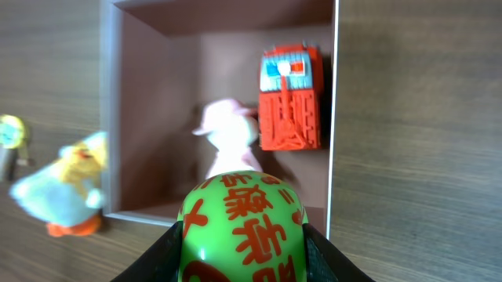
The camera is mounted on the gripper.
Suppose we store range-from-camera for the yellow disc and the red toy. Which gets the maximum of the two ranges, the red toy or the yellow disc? the yellow disc
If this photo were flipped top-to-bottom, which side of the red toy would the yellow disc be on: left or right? left
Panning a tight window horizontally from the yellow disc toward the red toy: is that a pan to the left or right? right
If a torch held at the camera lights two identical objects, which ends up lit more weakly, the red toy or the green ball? the red toy
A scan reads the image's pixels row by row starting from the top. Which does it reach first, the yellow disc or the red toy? the red toy
